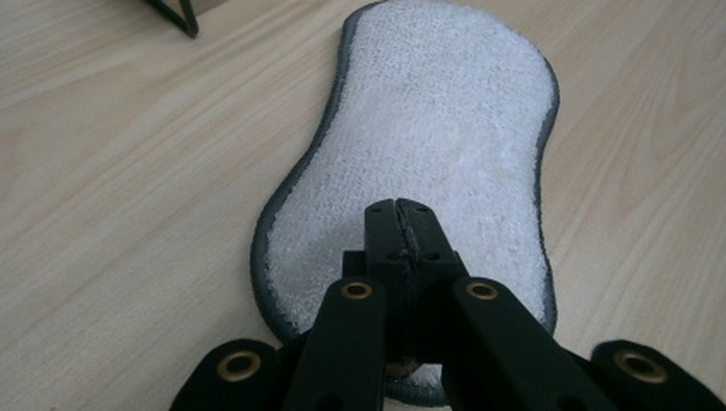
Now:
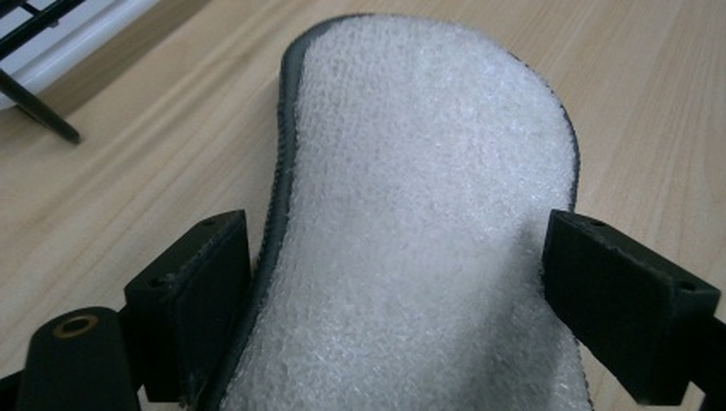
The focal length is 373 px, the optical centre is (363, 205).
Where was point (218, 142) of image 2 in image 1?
[293, 55]
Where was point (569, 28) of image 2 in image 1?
[563, 25]
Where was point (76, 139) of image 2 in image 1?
[194, 35]
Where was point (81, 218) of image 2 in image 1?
[193, 84]
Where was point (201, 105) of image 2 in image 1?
[283, 29]
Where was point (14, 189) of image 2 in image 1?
[149, 59]
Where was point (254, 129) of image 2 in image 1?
[320, 51]
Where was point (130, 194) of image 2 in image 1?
[228, 76]
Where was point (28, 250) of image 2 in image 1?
[155, 98]
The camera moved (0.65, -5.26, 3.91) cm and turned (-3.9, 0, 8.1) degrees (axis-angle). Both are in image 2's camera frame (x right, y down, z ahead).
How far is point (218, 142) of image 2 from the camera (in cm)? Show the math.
Same point in image 1: (293, 55)
Lens distortion: small
Corrected for the turn = (293, 55) rotated by (3.9, 0, -8.1) degrees = (268, 37)
Disparity in y = 37 - 142 = -105 px
Pixels from centre = 37 - 205 = -168 px
Depth = (focal length * move down - pixels from centre * move ahead) / disparity = (373 * (-5.26) - (-168) * 3.91) / (-105) = (-1961.98 - (-656.88)) / (-105) = -1305.1 / (-105) = 12.4 cm
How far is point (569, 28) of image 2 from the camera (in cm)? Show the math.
Same point in image 1: (563, 25)
Lens distortion: small
Corrected for the turn = (563, 25) rotated by (3.9, 0, -8.1) degrees = (541, -35)
Disparity in y = -35 - 28 = -63 px
Pixels from centre = -35 - 205 = -240 px
Depth = (focal length * move down - pixels from centre * move ahead) / disparity = (373 * (-5.26) - (-240) * 3.91) / (-63) = (-1961.98 - (-938.4)) / (-63) = -1023.58 / (-63) = 16.2 cm
